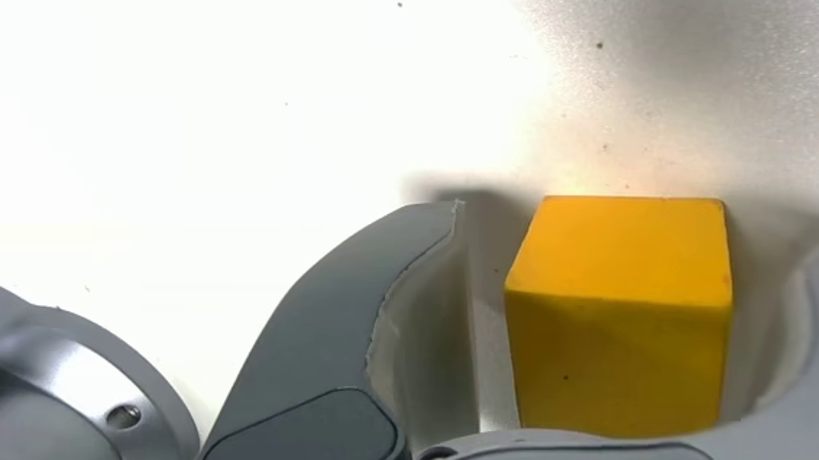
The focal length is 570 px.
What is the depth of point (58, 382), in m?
0.23
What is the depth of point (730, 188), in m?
0.12
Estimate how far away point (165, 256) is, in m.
0.20
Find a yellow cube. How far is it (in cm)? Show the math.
Location: (622, 331)
Edges: (507, 314), (732, 319)
Size in the image = √((732 - 507)² + (319 - 314)²) = 225 px
Real size ≈ 4.0 cm
Distance from the camera = focal length · real size / size in the image = 570 · 4.0 / 225 = 10.1 cm
